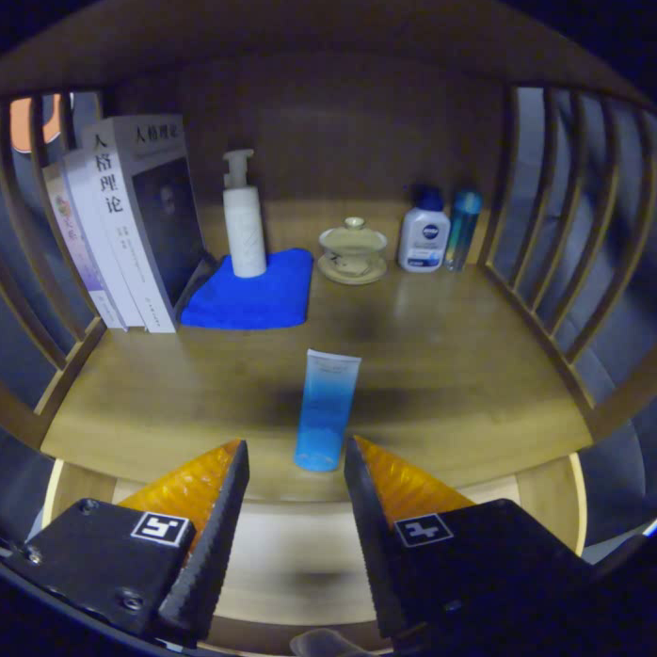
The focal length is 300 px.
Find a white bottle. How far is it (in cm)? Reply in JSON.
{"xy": [424, 237], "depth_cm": 35.2}
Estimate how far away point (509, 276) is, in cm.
33.6
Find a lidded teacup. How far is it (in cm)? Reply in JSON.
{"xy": [353, 248], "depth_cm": 32.7}
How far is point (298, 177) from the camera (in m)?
0.329
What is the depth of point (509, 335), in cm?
28.7
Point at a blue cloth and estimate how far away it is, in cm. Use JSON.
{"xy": [253, 296], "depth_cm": 32.5}
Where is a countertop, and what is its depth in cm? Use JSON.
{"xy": [446, 368], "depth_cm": 25.8}
